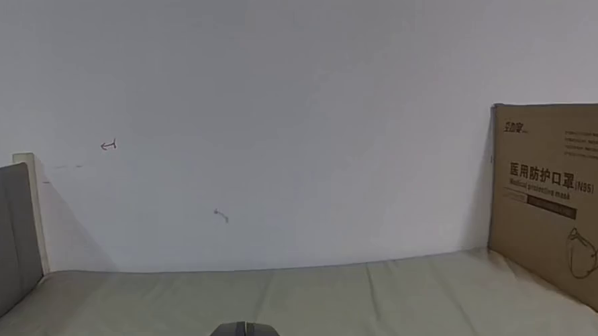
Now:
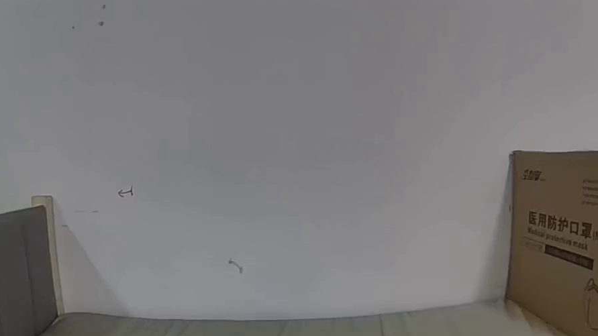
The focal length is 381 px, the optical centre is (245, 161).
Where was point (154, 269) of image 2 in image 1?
[139, 222]
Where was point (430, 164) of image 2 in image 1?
[413, 114]
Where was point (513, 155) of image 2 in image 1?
[495, 108]
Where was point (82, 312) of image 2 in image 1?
[68, 269]
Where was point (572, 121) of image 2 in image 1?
[552, 78]
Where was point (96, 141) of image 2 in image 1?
[77, 94]
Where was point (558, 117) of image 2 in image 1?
[538, 73]
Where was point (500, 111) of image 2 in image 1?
[482, 64]
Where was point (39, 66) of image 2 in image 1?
[16, 21]
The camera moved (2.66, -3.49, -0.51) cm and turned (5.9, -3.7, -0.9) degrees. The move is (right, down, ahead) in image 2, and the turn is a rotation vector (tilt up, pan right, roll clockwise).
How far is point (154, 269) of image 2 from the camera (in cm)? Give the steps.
Match in image 1: (139, 222)
Lens distortion: small
With the camera's turn undone = (139, 222) rotated by (-5.9, 3.7, 0.9) degrees = (162, 260)
Shift in y = 260 - 269 = -9 px, too small to triangulate
Estimated depth ≈ 110.3 cm
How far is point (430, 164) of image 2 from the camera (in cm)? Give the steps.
Match in image 1: (413, 114)
Lens distortion: too large to triangulate
Estimated depth ≈ 106.8 cm
